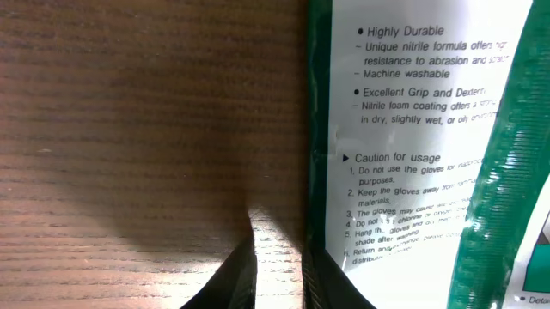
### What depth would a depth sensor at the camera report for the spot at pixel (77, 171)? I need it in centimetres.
roughly 7.8 centimeters

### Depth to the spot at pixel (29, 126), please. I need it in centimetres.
roughly 7.3 centimeters

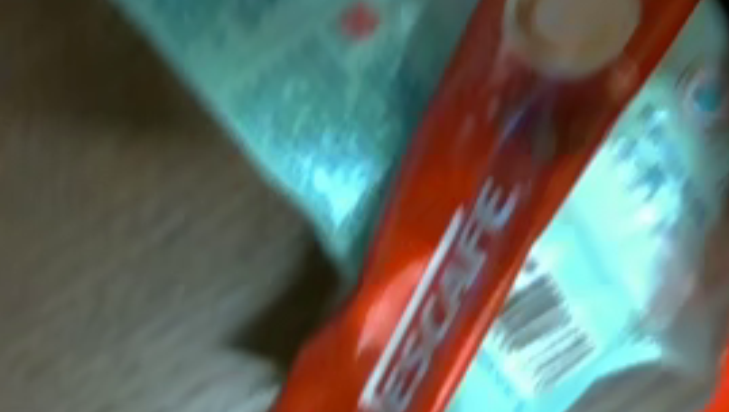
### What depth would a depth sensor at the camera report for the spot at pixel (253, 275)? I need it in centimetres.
roughly 16.7 centimeters

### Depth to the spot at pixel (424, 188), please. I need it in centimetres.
roughly 13.3 centimeters

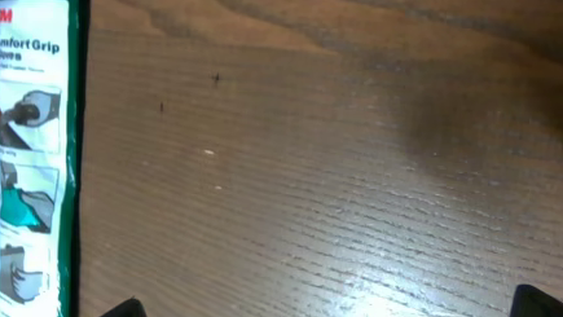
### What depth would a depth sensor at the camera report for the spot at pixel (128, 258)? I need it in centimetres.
roughly 24.1 centimeters

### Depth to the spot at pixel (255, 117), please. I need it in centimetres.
roughly 19.4 centimeters

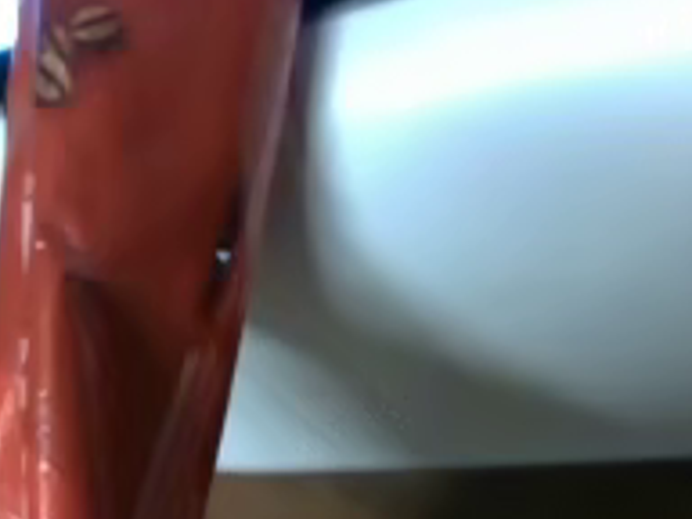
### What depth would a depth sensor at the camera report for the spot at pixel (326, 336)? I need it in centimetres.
roughly 11.3 centimeters

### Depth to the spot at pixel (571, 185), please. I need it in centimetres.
roughly 8.8 centimeters

